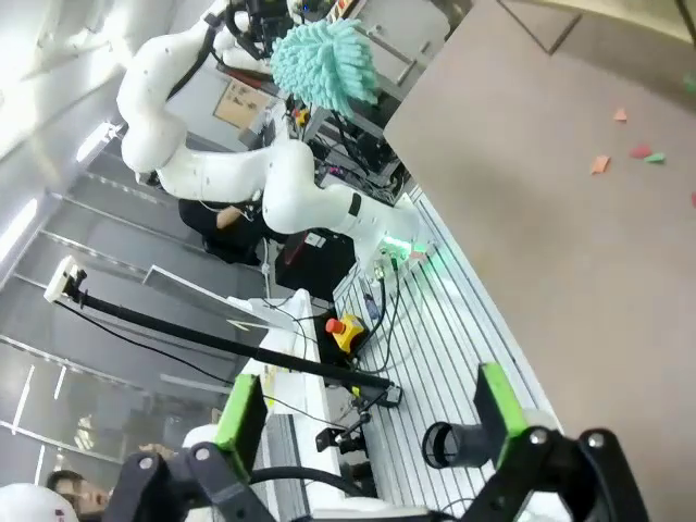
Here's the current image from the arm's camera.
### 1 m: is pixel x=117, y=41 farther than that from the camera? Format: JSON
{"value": true}

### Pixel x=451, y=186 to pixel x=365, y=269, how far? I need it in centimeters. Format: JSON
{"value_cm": 37.1}

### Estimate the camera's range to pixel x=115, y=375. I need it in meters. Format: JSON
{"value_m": 2.590}

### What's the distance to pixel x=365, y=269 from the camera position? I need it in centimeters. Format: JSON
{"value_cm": 100.8}

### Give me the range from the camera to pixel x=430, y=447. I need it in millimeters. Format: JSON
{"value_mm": 607}

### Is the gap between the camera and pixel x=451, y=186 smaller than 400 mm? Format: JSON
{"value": false}

